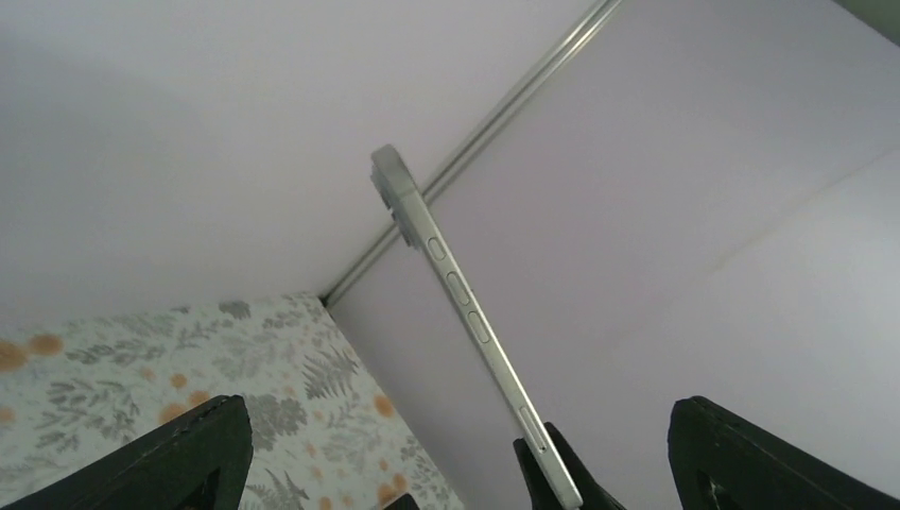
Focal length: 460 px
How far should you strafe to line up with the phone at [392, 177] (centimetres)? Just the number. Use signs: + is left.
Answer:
2.0
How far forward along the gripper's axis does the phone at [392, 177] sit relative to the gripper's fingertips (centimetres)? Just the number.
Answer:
5.5
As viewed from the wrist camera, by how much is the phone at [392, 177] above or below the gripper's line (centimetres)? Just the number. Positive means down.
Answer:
-3.6
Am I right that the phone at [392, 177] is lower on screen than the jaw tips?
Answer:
no
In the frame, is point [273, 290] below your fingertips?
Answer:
no
